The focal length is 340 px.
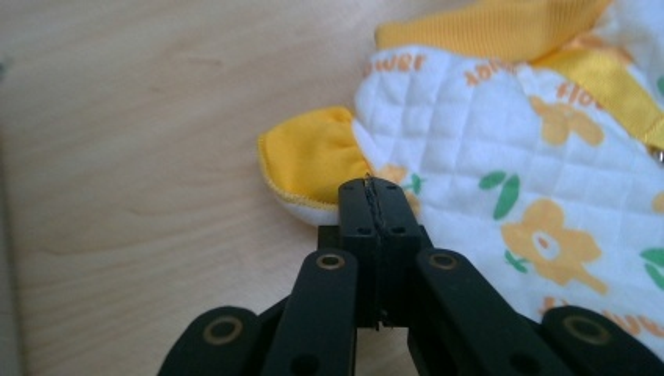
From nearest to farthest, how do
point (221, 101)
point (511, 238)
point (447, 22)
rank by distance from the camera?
point (511, 238), point (447, 22), point (221, 101)

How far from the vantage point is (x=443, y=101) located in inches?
3.79

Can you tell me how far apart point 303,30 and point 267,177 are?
0.095 meters

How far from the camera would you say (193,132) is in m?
0.135

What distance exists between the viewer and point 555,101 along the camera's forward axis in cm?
10.2

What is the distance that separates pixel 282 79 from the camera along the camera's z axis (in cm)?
14.6

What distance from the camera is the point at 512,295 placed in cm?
7.9

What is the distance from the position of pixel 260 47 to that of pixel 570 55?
0.122 m

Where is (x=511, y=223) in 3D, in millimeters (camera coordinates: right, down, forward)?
(47, 9, 87)

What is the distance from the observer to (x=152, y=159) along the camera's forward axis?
13.0 centimetres

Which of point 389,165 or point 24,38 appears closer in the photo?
point 389,165

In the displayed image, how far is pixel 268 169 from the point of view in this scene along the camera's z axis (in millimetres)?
96

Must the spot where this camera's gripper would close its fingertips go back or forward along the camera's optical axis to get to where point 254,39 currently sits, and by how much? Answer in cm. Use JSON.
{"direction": "forward", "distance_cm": 4.3}

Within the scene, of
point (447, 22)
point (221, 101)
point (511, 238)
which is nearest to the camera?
point (511, 238)

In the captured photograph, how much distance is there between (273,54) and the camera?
0.152 m

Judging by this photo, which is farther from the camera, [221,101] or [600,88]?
[221,101]

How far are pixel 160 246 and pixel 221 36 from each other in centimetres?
10.0

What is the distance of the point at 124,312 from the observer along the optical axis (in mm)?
107

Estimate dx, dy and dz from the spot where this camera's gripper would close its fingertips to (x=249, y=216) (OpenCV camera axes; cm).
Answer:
(-3.9, 0.4, 0.7)

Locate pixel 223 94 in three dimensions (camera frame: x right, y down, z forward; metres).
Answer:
(-0.045, -0.039, 0.143)

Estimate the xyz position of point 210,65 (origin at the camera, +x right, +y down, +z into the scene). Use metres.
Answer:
(-0.053, -0.054, 0.150)

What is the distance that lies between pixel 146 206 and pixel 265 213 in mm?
44

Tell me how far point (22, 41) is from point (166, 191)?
0.115 meters

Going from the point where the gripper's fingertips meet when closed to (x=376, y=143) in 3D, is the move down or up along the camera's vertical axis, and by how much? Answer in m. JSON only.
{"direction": "up", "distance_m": 0.019}

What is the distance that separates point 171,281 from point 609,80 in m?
0.153

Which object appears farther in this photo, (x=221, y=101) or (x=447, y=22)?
(x=221, y=101)

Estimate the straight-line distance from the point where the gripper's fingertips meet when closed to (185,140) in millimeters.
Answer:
75
